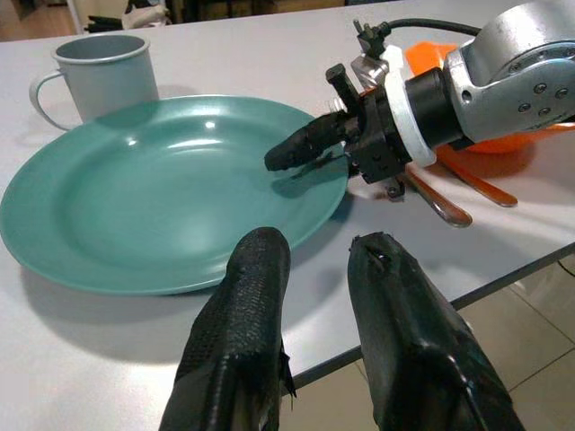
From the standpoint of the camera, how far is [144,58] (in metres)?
0.31

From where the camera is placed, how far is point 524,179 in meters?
0.30

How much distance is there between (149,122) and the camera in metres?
0.32

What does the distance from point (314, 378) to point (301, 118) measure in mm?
207

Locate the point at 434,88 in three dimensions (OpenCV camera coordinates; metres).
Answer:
(0.081, -0.071, 0.204)

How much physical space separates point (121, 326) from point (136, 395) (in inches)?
1.50

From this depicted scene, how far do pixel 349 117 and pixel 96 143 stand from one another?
204mm

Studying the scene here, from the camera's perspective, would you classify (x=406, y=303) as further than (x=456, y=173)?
No

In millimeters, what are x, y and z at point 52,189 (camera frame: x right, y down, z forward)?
(-162, -17, 246)

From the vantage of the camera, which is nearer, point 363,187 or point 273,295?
point 273,295

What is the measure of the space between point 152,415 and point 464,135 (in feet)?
0.72

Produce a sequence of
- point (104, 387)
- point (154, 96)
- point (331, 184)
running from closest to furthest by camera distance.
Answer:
1. point (104, 387)
2. point (331, 184)
3. point (154, 96)

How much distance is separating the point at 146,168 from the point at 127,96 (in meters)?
0.07

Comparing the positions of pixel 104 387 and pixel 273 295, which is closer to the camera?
pixel 273 295

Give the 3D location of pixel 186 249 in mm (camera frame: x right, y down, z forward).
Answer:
(-66, 22, 232)

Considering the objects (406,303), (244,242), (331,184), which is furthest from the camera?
(331,184)

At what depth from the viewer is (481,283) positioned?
220 mm

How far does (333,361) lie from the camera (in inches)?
7.19

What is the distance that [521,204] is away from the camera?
27.6 cm

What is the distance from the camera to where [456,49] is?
0.20 m

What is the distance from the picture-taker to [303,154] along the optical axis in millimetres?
254

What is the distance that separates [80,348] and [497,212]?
0.28 meters

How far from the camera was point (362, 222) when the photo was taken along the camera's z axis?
25.2 cm
